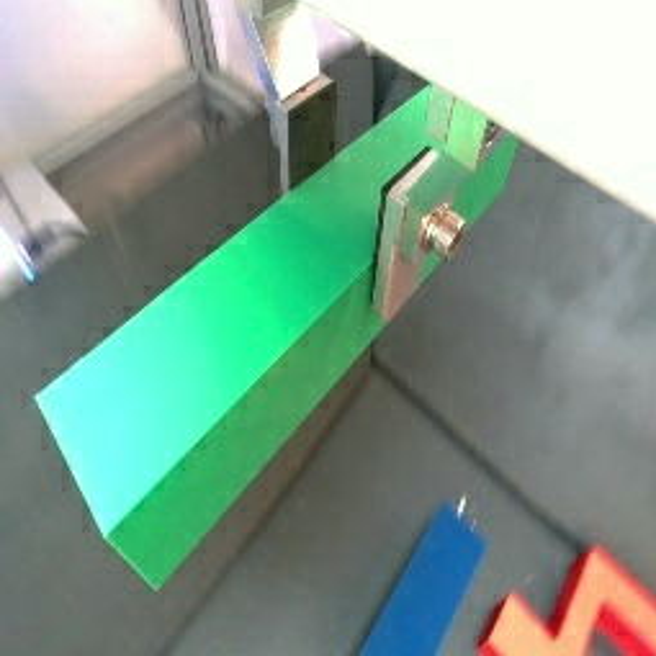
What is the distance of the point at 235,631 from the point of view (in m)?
0.292

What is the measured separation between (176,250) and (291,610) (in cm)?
21.7

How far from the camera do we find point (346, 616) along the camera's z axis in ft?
0.978

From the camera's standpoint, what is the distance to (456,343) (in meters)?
0.360

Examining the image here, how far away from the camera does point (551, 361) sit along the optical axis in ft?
1.066

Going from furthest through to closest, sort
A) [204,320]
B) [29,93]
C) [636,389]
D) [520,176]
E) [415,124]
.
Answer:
[29,93]
[520,176]
[636,389]
[415,124]
[204,320]

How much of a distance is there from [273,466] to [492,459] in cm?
18.7

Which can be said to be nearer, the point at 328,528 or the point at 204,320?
the point at 204,320

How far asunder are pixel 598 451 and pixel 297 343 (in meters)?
0.294

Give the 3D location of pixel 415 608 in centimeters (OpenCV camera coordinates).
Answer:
(5.8, 14.1, 26.8)

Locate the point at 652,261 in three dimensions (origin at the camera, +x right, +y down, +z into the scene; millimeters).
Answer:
(235, -36, 293)

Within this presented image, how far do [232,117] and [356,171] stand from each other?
0.624m

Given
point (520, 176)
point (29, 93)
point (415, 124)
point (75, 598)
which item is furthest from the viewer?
point (29, 93)

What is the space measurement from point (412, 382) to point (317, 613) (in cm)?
17.1

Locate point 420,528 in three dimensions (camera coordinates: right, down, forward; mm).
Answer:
(76, 123, 329)

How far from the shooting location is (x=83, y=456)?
0.104 meters

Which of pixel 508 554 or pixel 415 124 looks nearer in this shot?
pixel 415 124

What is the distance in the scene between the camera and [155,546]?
0.115m

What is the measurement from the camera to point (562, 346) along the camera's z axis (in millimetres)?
321

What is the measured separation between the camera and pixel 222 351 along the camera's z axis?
121 mm

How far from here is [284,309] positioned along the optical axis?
130mm

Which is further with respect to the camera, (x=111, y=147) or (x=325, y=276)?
(x=111, y=147)

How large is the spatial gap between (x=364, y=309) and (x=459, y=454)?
0.248 meters
